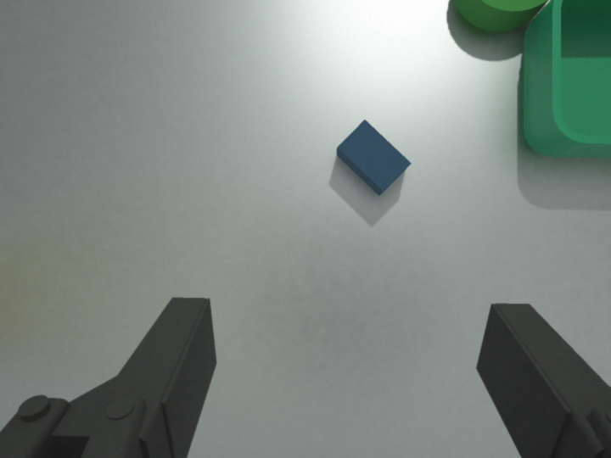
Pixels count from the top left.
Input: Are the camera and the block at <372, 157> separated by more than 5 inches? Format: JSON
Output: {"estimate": true}
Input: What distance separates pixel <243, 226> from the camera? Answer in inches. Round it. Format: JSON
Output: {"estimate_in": 11}
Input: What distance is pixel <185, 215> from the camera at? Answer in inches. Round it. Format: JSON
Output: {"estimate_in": 11}
